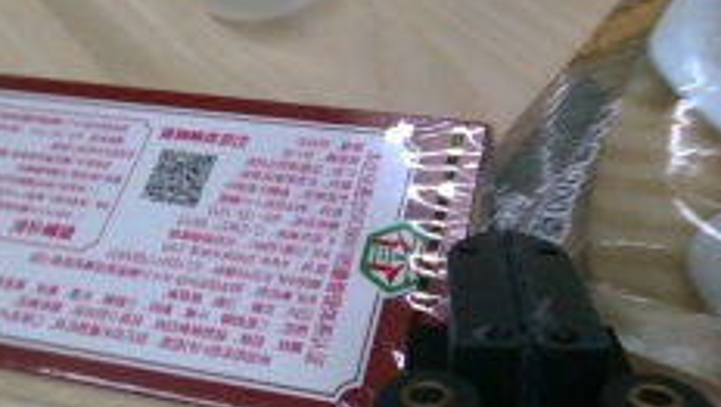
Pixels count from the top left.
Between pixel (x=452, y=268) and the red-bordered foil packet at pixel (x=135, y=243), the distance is five centimetres.
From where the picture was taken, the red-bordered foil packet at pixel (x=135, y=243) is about twelve centimetres away.
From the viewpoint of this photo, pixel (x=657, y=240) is eleven centimetres away.
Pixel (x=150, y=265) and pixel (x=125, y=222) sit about one centimetre from each other.
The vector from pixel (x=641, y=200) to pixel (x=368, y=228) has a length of five centimetres.
